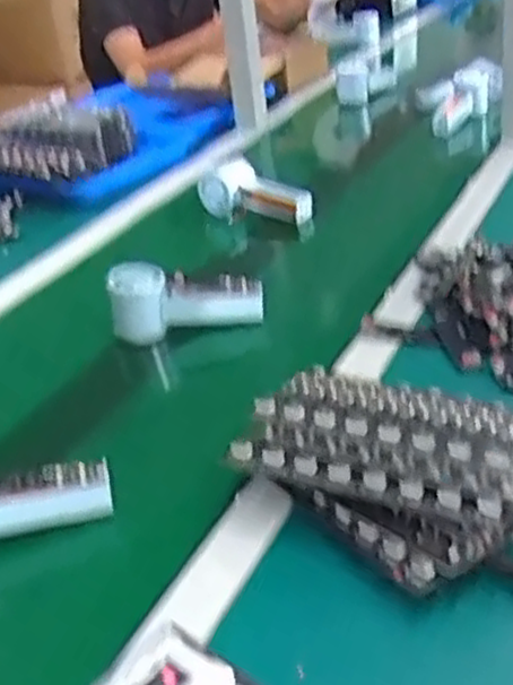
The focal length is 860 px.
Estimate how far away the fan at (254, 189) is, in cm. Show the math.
Edges: (196, 187), (313, 198)
True span ≈ 15.1 cm
Apparent span = √((313 - 196)² + (198 - 187)²) = 118 px
Depth = focal length · true span / apparent span = 860 · 15.1 / 118 = 110.1 cm
